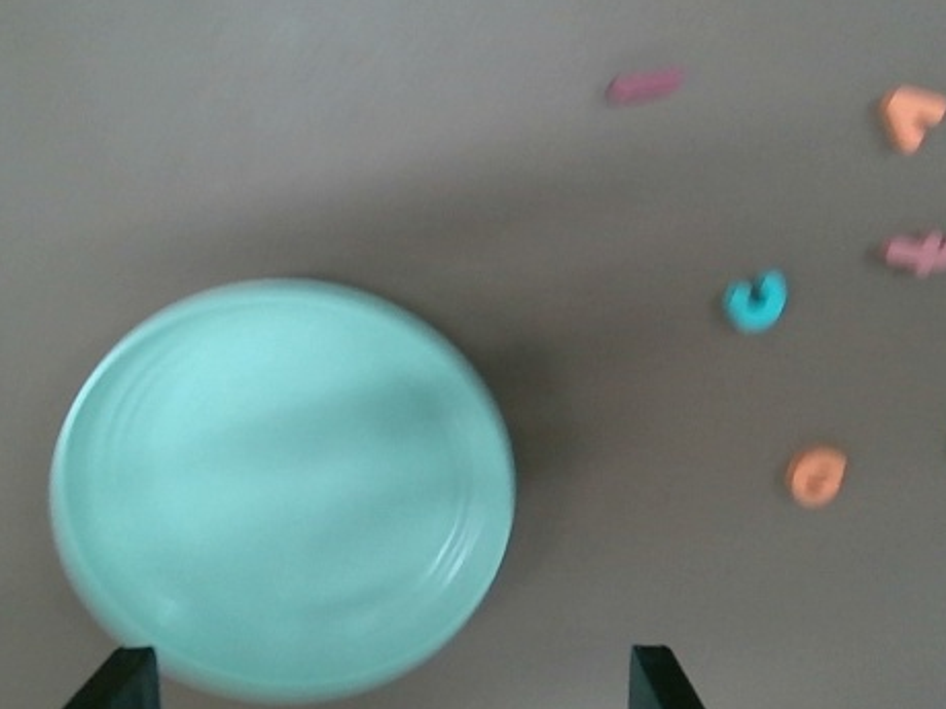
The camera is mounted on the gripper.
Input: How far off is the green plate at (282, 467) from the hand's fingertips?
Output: 20.9 cm
